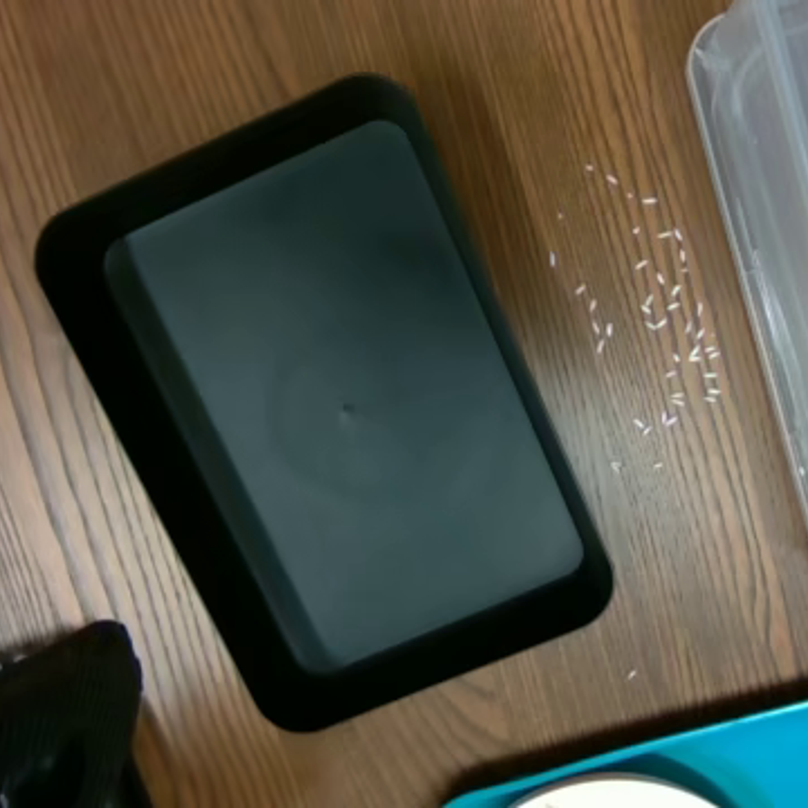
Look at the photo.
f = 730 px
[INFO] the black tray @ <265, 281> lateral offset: Left by 11.2 cm.
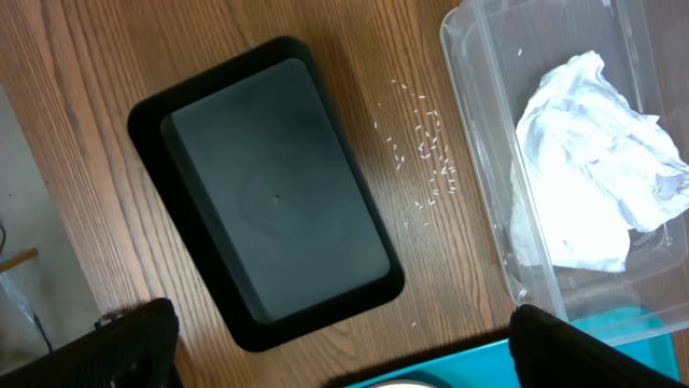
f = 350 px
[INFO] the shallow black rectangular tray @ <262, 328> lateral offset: Left by 9.4 cm.
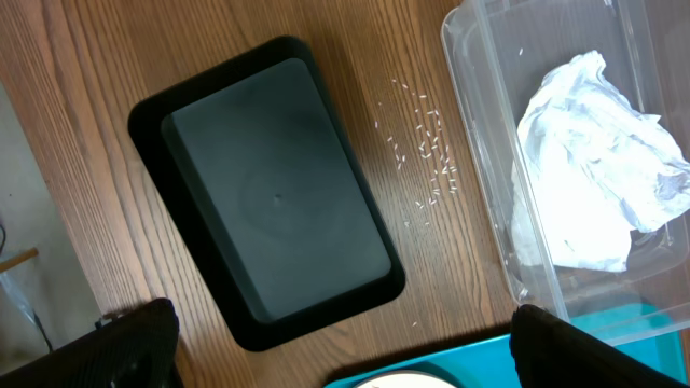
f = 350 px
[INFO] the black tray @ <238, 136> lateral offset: Left by 11.2 cm.
